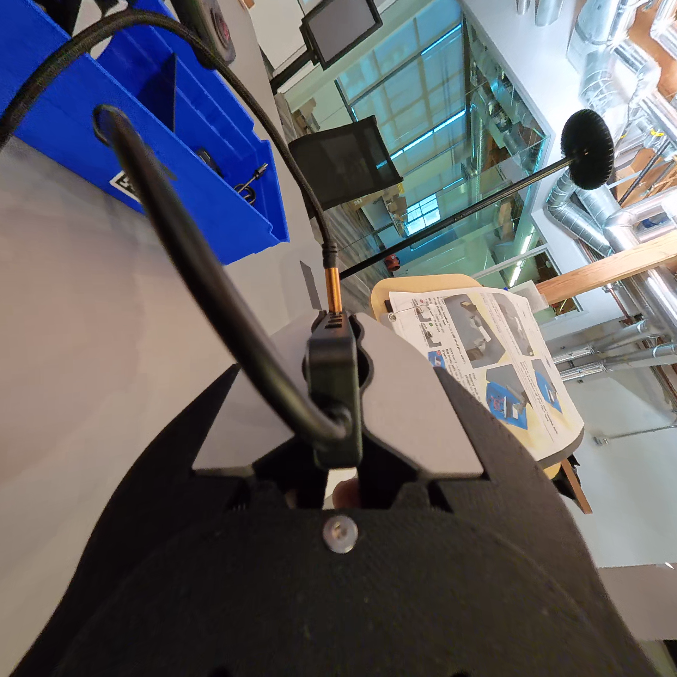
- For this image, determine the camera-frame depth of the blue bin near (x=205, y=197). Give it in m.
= 0.292
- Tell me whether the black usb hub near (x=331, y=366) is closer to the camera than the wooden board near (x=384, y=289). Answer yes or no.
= yes
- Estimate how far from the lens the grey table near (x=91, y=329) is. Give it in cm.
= 22.1
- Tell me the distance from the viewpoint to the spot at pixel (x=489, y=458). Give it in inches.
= 2.6
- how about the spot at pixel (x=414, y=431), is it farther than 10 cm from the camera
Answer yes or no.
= no
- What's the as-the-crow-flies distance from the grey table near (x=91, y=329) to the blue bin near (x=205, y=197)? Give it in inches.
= 6.5
